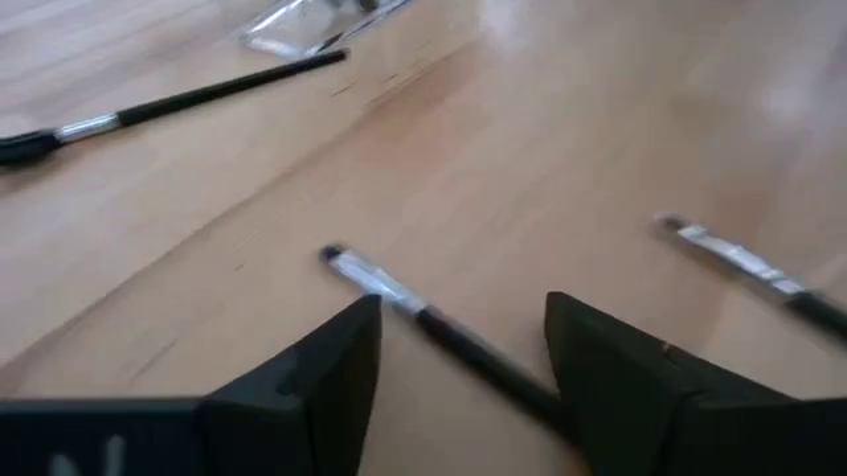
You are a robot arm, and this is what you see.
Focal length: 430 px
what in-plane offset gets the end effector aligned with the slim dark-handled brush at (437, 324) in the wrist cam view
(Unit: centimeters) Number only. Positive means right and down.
(-0.7, 0.2)
